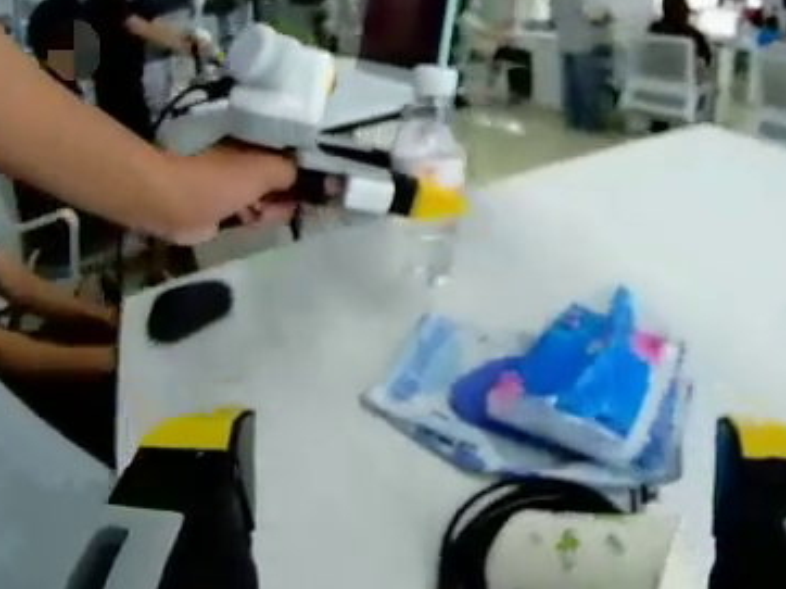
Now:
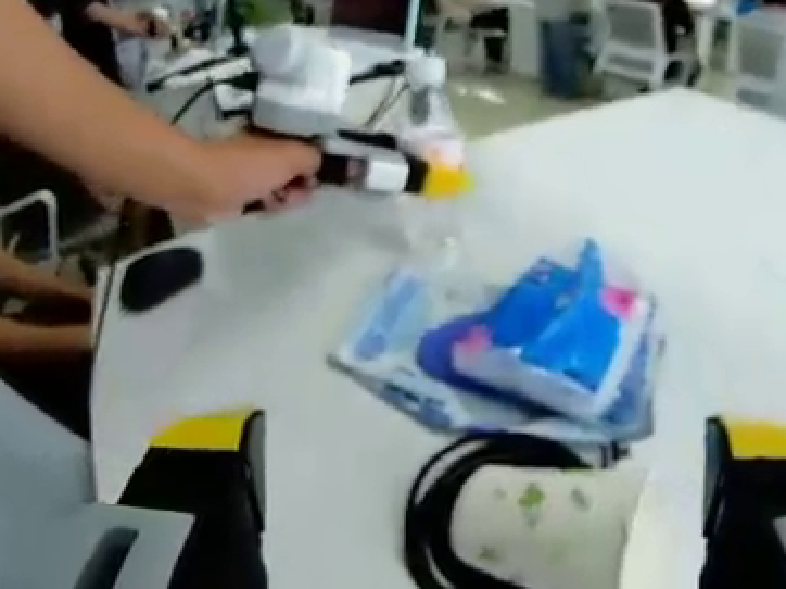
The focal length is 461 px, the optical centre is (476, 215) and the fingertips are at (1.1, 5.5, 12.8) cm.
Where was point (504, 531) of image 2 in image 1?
[540, 574]
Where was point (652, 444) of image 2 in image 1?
[679, 486]
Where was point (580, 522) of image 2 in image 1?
[614, 566]
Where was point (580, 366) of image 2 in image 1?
[611, 411]
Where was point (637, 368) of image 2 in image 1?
[665, 413]
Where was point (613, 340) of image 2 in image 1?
[643, 385]
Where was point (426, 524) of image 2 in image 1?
[460, 566]
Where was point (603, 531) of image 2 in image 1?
[636, 574]
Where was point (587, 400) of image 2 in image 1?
[617, 446]
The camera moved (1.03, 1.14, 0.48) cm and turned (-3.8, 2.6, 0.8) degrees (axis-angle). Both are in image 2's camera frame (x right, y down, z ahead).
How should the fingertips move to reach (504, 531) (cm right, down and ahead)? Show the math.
Same point in image 1: (540, 574)
Lens distortion: too large to triangulate
Depth ≈ 15.0 cm
Right of the camera ≈ 1.1 cm
Down from the camera ≈ 12.5 cm
Offset = (right, down, depth) − fingertips = (1.1, 12.5, 15.0) − (1.1, 5.5, 12.8) = (0.0, 7.0, 2.2) cm
Between the fingers? no
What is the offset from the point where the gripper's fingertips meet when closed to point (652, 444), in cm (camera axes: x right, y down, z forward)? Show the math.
Same point in image 1: (679, 486)
Lens distortion: too large to triangulate
Depth ≈ 23.8 cm
Right of the camera ≈ 10.6 cm
Down from the camera ≈ 13.8 cm
Offset = (right, down, depth) − fingertips = (10.6, 13.8, 23.8) − (1.1, 5.5, 12.8) = (9.5, 8.3, 11.0) cm
Between the fingers? no
